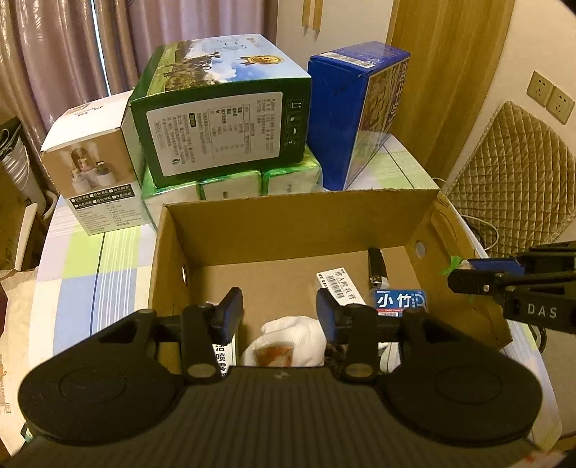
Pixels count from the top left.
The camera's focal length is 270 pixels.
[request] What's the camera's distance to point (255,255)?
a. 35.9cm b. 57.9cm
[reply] a
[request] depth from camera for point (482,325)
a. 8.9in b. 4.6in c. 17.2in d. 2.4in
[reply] a
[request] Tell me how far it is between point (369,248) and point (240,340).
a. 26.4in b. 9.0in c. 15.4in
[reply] b
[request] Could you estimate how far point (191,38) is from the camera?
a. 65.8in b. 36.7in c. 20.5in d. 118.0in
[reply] b
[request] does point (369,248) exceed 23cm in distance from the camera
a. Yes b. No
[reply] a
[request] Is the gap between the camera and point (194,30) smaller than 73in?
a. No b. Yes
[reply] b
